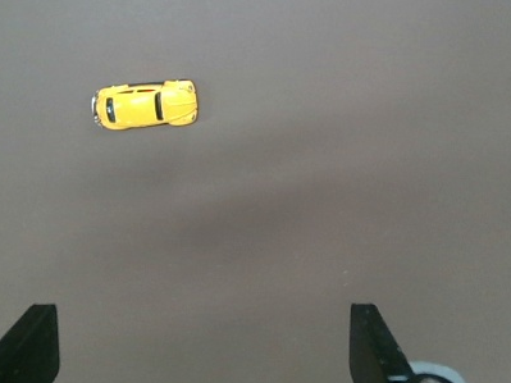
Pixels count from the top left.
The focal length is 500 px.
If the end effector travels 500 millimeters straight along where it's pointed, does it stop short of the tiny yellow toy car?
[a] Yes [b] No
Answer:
[b]
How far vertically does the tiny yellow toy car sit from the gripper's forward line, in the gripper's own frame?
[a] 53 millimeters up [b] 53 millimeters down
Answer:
[a]
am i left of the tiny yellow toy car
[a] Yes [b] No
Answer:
[b]
